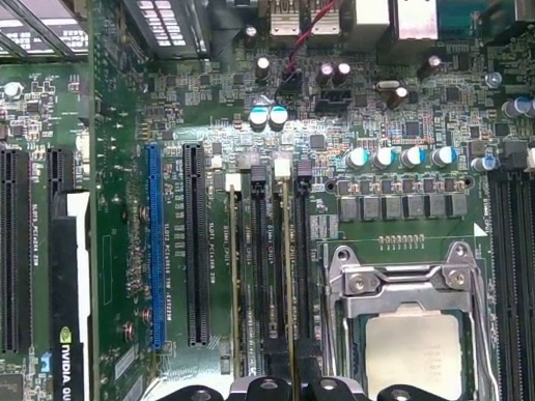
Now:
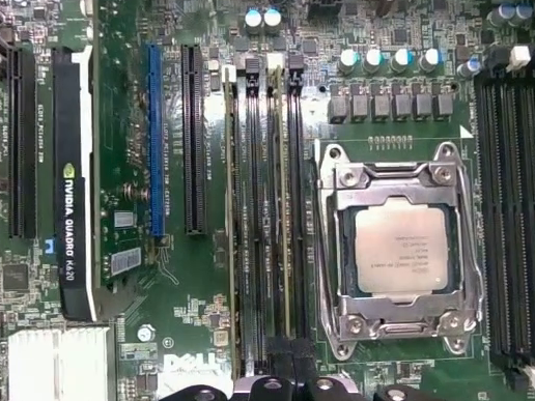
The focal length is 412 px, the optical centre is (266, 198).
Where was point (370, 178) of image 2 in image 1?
[381, 283]
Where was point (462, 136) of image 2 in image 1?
[476, 234]
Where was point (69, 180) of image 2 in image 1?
[66, 345]
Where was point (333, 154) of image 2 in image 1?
[342, 256]
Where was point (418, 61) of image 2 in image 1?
[430, 156]
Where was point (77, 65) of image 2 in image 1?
[73, 219]
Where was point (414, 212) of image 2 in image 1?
[426, 319]
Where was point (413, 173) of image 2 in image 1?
[425, 277]
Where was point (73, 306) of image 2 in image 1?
out of view
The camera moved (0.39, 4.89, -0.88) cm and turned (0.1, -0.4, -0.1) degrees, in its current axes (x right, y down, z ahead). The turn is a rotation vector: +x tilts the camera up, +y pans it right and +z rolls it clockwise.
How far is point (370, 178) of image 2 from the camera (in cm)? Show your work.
Match in image 1: (381, 283)
Lens distortion: small
With the camera's turn undone = (381, 283) rotated by (-0.1, 0.4, 0.1) degrees = (384, 284)
Disparity in y = 284 - 178 = 106 px
Pixels from centre = 284 - 198 = 86 px
Depth = (focal length · move down - pixels from centre · move ahead) / disparity = (412 · 4.89 - 86 · (-0.88)) / 106 = (2014.68 - (-75.68)) / 106 = 2090.36 / 106 = 19.7 cm
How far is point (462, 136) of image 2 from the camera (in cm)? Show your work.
Match in image 1: (476, 234)
Lens distortion: small
With the camera's turn undone = (476, 234) rotated by (-0.1, 0.4, 0.1) degrees = (480, 235)
Disparity in y = 235 - 136 = 99 px
Pixels from centre = 235 - 198 = 37 px
Depth = (focal length · move down - pixels from centre · move ahead) / disparity = (412 · 4.89 - 37 · (-0.88)) / 99 = (2014.68 - (-32.56)) / 99 = 2047.24 / 99 = 20.7 cm
